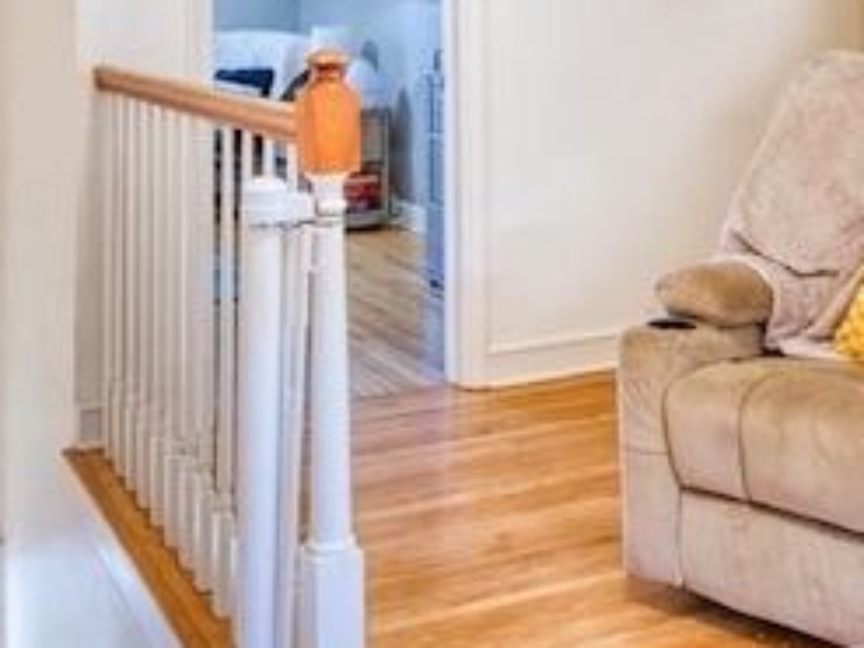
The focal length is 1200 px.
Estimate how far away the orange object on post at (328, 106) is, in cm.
174.7
